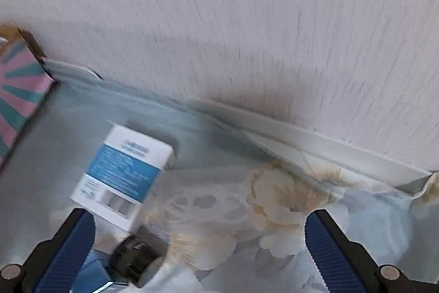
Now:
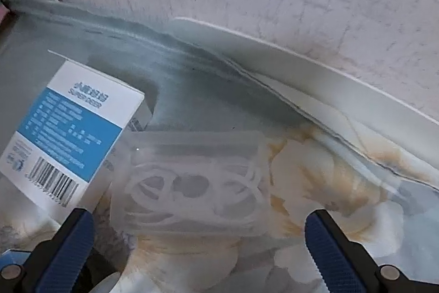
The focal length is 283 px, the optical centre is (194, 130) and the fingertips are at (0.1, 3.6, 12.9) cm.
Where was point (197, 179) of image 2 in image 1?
[208, 197]
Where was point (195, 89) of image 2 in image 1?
[202, 141]
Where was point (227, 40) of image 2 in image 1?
[221, 109]
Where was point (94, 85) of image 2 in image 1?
[138, 142]
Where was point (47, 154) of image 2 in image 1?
[111, 187]
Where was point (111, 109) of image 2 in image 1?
[152, 158]
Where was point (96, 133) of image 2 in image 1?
[144, 173]
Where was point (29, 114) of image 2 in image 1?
[93, 162]
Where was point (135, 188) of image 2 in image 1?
[170, 205]
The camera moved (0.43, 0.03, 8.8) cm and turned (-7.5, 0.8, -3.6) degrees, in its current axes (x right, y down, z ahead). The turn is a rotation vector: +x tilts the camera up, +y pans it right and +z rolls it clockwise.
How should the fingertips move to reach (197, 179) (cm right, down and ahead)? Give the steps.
Same point in image 1: (208, 197)
Lens distortion: too large to triangulate
Estimated depth ~ 13.9 cm
Right of the camera = (x - centre x) * depth / focal length = (197 - 194) * 13.9 / 283 = 0.1 cm
Down from the camera = (y - centre y) * depth / focal length = (179 - 130) * 13.9 / 283 = 2.4 cm
Offset = (right, down, depth) - fingertips = (0.1, 2.4, 13.9) - (0.1, 3.6, 12.9) = (0.0, -1.2, 1.0) cm
Would closing now pinch that exact spot? maybe
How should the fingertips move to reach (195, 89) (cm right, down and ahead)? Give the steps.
Same point in image 1: (202, 141)
Lens distortion: small
With the camera's turn undone = (202, 141) rotated by (7.5, -0.8, 3.6) degrees = (199, 104)
Shift in y = 104 - 89 = 15 px
Pixels from centre = 104 - 130 = -26 px
Depth = (focal length * move down - pixels from centre * move ahead) / shift = (283 * 0.03 - (-26) * 8.8) / 15 = (8.49 - (-228.8)) / 15 = 237.29 / 15 = 15.8 cm
Right of the camera = (x - centre x) * depth / focal length = (195 - 194) * 15.8 / 283 = 0.1 cm
Down from the camera = (y - centre y) * depth / focal length = (89 - 130) * 15.8 / 283 = -2.3 cm
Offset = (right, down, depth) - fingertips = (0.1, -2.3, 15.8) - (0.1, 3.6, 12.9) = (0.0, -5.9, 2.9) cm
Would closing now pinch that exact spot? no
